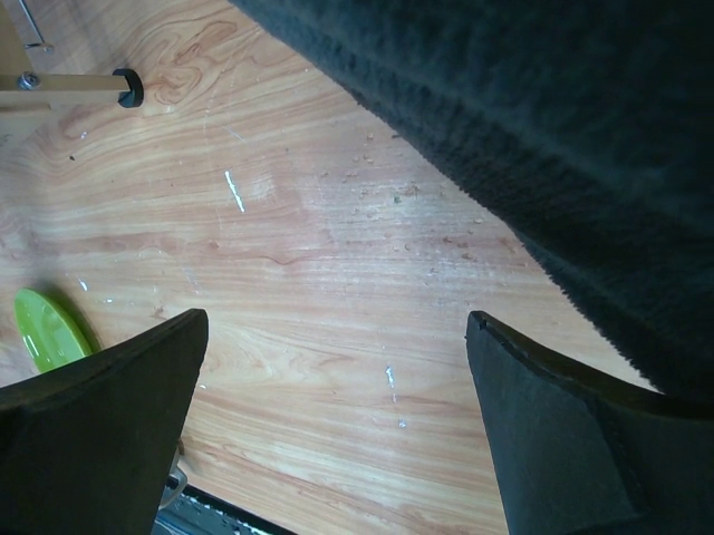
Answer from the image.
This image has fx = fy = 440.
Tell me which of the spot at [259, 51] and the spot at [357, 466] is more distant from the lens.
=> the spot at [357, 466]
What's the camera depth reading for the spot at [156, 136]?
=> 28.1 cm
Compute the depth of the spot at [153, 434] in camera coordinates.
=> 11.0 cm
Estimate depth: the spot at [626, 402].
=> 7.2 cm
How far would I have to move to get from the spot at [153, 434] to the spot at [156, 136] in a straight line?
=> 22.6 cm
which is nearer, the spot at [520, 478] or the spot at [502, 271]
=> the spot at [520, 478]
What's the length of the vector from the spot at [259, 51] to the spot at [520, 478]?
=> 21.4 cm
